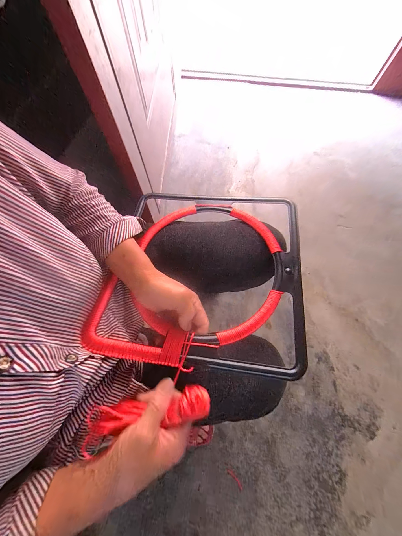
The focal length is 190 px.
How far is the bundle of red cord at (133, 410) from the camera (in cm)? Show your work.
Endpoints: (84, 440), (210, 397)
True span ≈ 16.5 cm
Apparent span = √((210 - 84)² + (440 - 397)²) = 133 px
Depth = focal length × true span / apparent span = 190 × 16.5 / 133 = 23.6 cm
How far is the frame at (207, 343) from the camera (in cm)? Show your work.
Endpoints: (82, 328), (305, 326)
True span ≈ 39.2 cm
Apparent span = √((305 - 82)² + (328 - 326)²) = 223 px
Depth = focal length × true span / apparent span = 190 × 39.2 / 223 = 33.4 cm
